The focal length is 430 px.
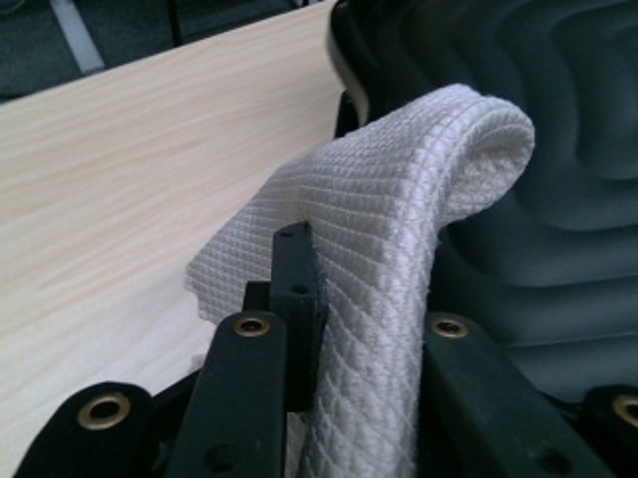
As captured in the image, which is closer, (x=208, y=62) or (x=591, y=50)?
(x=591, y=50)

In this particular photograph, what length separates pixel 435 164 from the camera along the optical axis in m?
0.085

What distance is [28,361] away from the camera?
0.778 feet

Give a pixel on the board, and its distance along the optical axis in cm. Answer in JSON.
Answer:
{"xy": [601, 150], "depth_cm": 16.6}

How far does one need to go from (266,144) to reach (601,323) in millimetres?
261

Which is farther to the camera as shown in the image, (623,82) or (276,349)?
(623,82)

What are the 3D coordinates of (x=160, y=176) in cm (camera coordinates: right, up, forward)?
(-11.8, 4.7, 31.4)

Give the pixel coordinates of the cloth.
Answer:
(393, 210)

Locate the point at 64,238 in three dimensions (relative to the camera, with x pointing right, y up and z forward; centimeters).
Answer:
(-17.2, 0.1, 28.0)

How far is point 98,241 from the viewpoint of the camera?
11.07 inches

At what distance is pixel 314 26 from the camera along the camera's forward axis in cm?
42.7

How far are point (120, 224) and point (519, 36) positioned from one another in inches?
10.26

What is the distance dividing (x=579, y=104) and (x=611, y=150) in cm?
2.7

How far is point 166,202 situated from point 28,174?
10.7cm

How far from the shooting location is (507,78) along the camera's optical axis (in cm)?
20.2

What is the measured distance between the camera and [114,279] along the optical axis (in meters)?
0.269

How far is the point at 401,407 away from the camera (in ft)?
0.219

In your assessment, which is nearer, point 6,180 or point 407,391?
point 407,391

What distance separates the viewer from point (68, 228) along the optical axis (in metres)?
0.284
